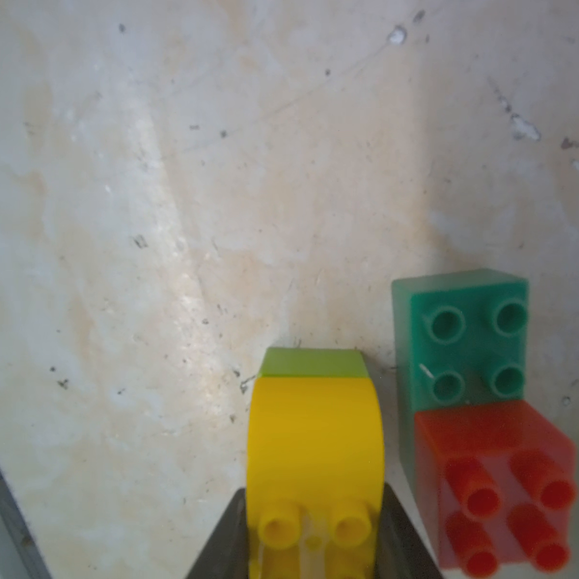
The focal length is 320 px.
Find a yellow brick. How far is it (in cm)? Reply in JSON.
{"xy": [316, 457], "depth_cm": 7.1}
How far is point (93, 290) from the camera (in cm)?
10.3
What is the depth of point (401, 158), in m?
0.094
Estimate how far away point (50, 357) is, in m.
0.109
